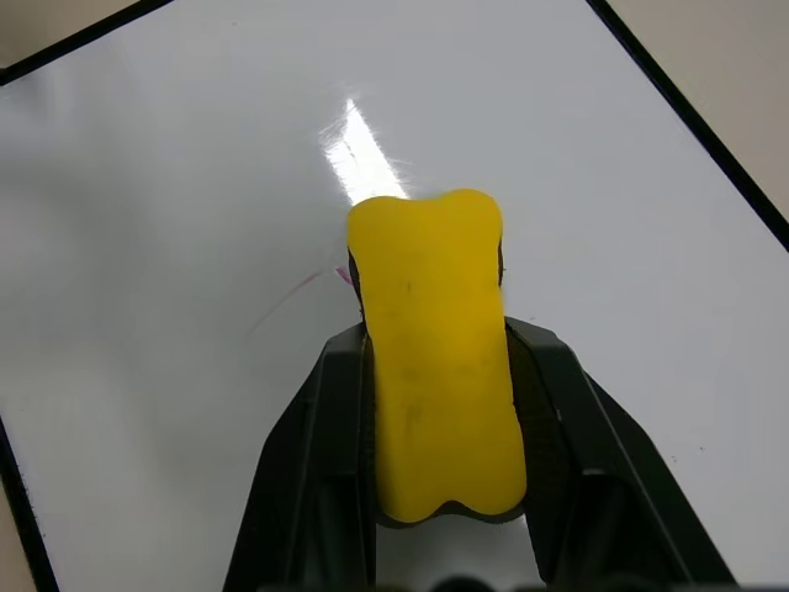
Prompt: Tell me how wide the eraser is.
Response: 2.4 cm

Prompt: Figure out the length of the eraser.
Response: 5.8 cm

